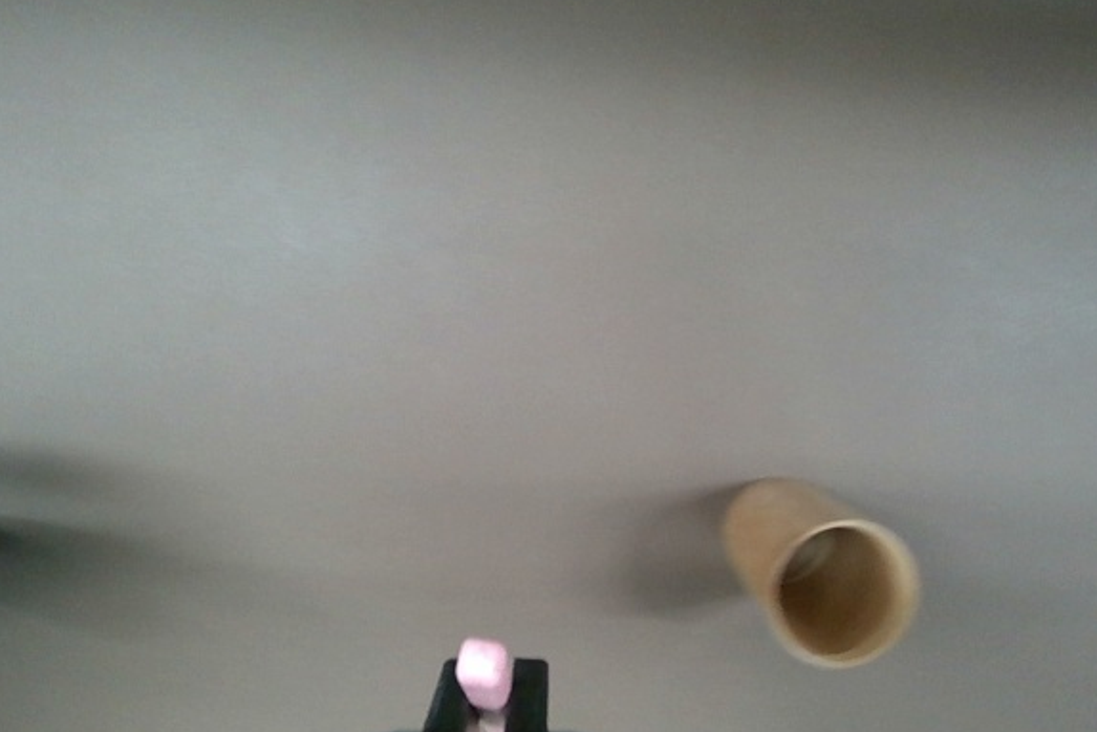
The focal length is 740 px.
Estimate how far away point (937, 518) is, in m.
0.518
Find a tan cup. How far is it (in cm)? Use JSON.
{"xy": [834, 578], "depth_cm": 49.3}
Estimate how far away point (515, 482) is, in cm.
52.5
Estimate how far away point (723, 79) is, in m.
0.477
